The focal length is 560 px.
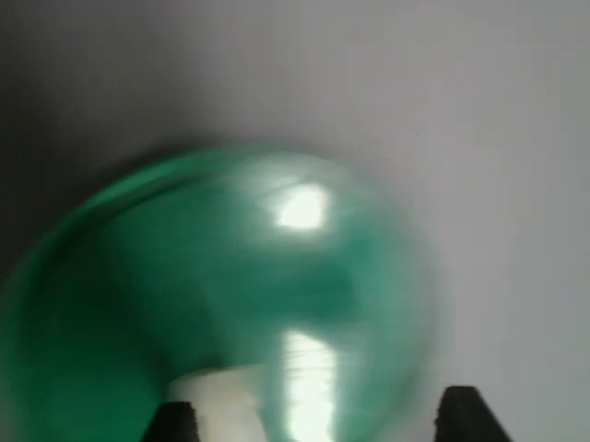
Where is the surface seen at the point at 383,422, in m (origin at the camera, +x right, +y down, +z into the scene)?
(0.024, 0.057, 0.159)

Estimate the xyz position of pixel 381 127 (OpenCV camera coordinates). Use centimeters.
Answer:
(2.0, -2.3, 13.5)

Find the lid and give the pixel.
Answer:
(183, 276)

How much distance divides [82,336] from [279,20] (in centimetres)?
8.6

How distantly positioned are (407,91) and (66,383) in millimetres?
108

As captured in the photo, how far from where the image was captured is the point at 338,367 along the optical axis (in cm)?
15.0

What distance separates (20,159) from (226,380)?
72 millimetres

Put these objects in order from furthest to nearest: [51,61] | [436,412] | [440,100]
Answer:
1. [436,412]
2. [440,100]
3. [51,61]

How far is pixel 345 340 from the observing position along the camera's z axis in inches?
5.86

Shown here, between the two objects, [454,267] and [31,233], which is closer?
[31,233]

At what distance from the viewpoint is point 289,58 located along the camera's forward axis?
126mm

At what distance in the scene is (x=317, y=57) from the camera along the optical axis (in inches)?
5.02

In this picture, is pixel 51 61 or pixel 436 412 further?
pixel 436 412

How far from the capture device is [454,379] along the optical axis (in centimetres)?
15.8

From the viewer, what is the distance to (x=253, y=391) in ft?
0.48

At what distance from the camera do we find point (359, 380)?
0.15 metres

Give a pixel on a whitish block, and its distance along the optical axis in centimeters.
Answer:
(220,400), 14.5 centimeters

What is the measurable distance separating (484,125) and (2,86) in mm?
110

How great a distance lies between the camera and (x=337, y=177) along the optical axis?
136 mm
